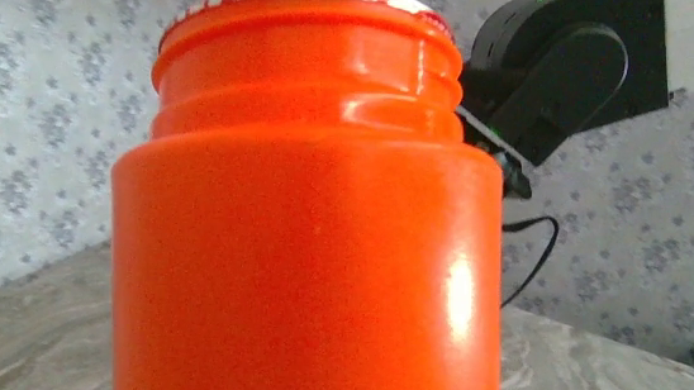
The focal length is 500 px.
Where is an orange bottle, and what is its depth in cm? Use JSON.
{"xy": [303, 279], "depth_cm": 4.8}
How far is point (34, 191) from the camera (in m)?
0.565
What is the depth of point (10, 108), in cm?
51.1
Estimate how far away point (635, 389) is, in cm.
52.5
